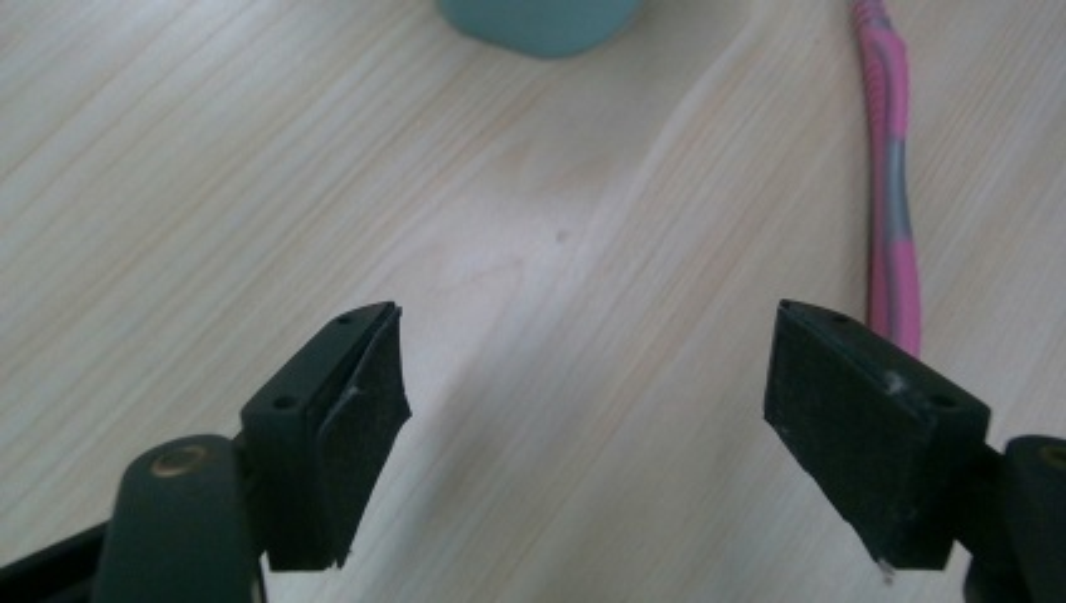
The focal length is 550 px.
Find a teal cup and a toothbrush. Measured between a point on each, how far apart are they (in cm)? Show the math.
Teal cup: pixel (546, 28), depth ≈ 15.8 cm
Toothbrush: pixel (893, 317), depth ≈ 15.1 cm
Difference across the image ≈ 12.8 cm
Depth difference = 15.8 - 15.1 = 0.7 cm
Total distance = √(difference across the image² + depth difference²) = √(12.8² + 0.7²) = 12.8 cm
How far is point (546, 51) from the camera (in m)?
0.168
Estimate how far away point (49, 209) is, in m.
0.155
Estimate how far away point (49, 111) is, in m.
0.162
